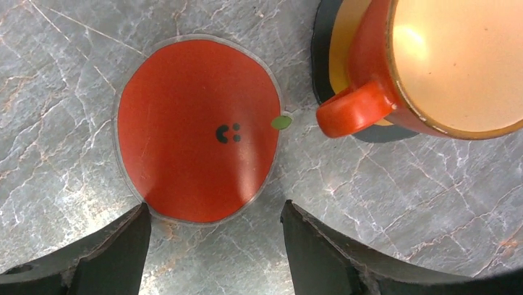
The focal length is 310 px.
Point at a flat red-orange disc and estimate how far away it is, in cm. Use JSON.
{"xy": [196, 130], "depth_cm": 14.6}
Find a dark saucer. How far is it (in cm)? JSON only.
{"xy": [321, 59], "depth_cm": 14.6}
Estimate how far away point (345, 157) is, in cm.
15.6
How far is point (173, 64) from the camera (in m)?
0.14
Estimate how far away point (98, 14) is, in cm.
13.8
